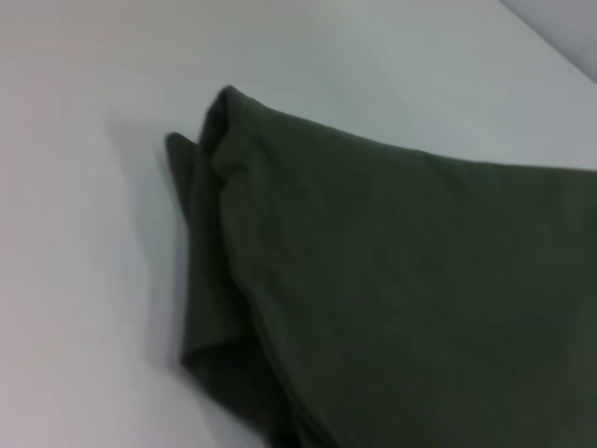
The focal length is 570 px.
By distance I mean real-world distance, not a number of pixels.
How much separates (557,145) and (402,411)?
1.473 ft

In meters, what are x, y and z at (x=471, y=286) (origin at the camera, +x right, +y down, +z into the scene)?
(0.104, 0.034, 0.332)

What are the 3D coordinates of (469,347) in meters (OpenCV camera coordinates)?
(0.091, 0.062, 0.292)

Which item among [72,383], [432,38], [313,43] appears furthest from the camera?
[432,38]

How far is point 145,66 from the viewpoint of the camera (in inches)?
14.24

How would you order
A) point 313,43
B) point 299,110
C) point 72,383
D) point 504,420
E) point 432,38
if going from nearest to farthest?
point 72,383
point 504,420
point 299,110
point 313,43
point 432,38

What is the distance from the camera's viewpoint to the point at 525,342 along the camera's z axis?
0.316 m

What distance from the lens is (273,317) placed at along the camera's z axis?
0.247 meters

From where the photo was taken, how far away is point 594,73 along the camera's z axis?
895 millimetres

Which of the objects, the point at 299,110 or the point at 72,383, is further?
the point at 299,110

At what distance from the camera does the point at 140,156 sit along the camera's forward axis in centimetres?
29.5

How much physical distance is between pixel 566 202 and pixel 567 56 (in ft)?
1.826

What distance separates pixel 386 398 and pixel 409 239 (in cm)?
12.1

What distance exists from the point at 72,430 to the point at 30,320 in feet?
0.145

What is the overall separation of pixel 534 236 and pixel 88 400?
1.085 feet

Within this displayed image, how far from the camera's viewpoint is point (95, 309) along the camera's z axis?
0.218 metres

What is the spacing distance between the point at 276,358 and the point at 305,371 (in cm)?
1.3

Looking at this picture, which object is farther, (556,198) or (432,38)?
(432,38)

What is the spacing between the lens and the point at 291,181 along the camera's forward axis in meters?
0.329

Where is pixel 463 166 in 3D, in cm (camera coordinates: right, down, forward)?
(13.4, -4.7, 44.7)

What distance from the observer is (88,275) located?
228 mm

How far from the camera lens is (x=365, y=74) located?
0.511m
